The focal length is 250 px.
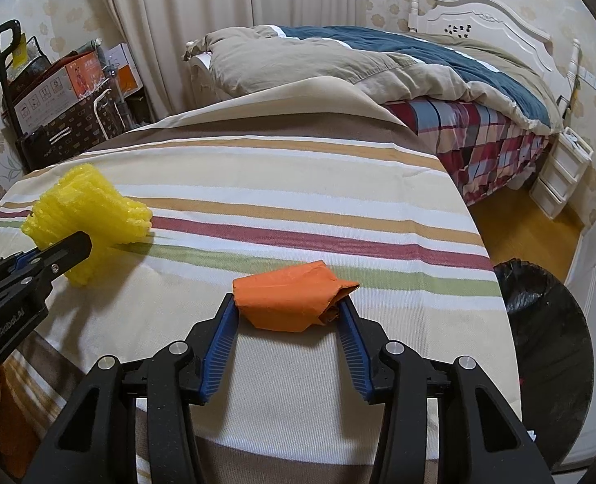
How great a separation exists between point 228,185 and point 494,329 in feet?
0.689

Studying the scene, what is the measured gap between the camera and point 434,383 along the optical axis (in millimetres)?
64

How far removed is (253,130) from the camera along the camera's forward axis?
0.237 m

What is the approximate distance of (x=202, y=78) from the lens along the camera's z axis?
41.73 inches

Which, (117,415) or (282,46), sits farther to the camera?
(282,46)

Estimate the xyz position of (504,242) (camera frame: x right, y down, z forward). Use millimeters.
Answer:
(1011, 6, 922)

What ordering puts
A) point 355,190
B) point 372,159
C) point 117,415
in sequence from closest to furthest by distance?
point 117,415
point 355,190
point 372,159

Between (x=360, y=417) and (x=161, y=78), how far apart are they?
6.403 feet

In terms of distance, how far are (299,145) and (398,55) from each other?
29.8 centimetres

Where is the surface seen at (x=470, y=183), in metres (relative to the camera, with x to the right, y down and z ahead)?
(0.509, -0.169, 0.600)

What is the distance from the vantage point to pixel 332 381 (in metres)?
0.101

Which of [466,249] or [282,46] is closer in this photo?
[466,249]

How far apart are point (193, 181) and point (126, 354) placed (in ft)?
0.470

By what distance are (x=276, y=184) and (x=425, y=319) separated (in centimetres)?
13.7

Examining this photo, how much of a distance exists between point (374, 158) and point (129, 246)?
20.9cm

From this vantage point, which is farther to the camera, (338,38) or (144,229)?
(338,38)

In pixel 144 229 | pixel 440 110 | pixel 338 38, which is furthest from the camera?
pixel 338 38

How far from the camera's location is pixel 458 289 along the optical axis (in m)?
0.126

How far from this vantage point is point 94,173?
107 mm

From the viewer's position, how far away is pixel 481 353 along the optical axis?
101 millimetres

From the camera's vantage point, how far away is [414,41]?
0.991 meters

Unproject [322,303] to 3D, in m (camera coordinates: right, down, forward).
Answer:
(0.010, 0.026, 0.104)

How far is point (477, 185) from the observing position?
0.641 m
